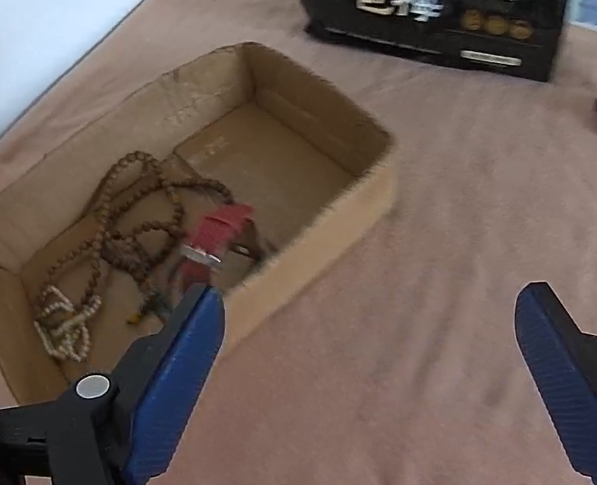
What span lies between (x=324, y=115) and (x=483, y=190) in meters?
0.121

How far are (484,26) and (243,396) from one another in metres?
0.323

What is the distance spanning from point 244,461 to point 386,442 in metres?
0.076

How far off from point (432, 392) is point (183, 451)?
0.465 feet

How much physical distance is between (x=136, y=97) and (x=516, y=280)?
0.938 feet

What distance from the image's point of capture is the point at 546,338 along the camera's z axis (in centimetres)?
9.2

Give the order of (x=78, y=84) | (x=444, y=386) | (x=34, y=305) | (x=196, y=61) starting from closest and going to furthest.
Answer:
(x=444, y=386), (x=34, y=305), (x=196, y=61), (x=78, y=84)

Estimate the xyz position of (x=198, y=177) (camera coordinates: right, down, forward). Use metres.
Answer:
(-0.074, -0.046, 0.347)

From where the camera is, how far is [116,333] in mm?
287

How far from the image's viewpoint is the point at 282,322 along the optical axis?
0.283 metres

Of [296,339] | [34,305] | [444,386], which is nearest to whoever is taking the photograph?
[444,386]

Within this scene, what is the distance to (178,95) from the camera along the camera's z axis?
343mm

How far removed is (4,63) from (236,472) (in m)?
0.437

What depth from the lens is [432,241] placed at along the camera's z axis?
294 millimetres

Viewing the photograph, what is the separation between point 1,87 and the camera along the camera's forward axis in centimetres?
41.6

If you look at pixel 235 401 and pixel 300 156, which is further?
pixel 300 156

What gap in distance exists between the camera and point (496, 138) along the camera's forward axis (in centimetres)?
33.0

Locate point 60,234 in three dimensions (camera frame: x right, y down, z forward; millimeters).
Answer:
(-182, 0, 335)

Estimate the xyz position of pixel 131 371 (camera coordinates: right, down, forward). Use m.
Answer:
(-0.033, 0.026, 0.089)

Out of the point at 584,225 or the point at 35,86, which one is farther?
the point at 35,86

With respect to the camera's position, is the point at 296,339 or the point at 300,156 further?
the point at 300,156

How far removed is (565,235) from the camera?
27.8 centimetres

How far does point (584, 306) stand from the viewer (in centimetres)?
25.0
